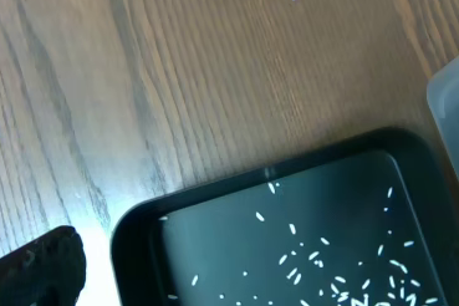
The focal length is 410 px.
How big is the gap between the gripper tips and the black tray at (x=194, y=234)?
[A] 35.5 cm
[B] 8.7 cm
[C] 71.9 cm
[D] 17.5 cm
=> [D]
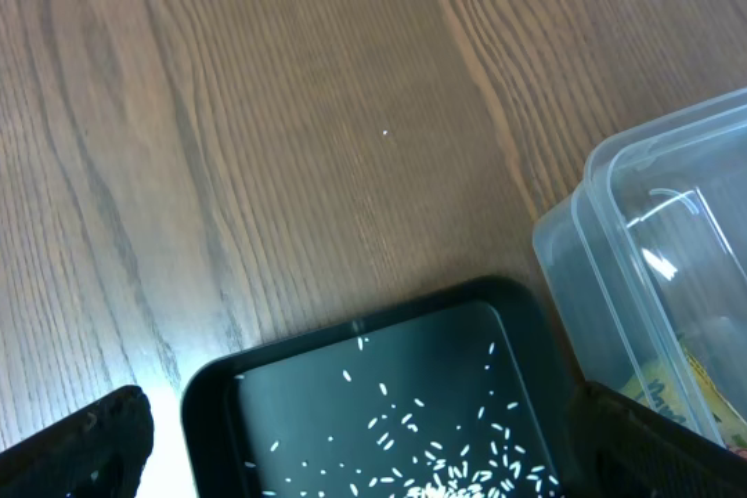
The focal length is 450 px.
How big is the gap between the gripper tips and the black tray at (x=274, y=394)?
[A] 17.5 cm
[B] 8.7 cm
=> [A]
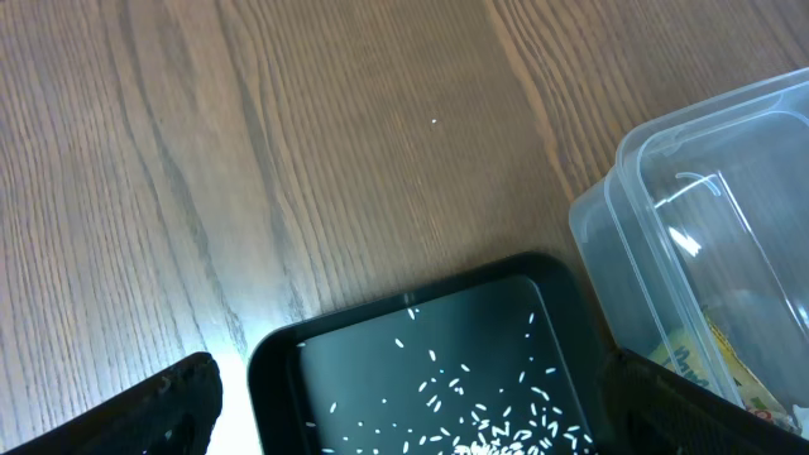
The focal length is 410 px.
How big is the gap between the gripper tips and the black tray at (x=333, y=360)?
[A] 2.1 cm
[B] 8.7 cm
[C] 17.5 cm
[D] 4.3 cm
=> [C]
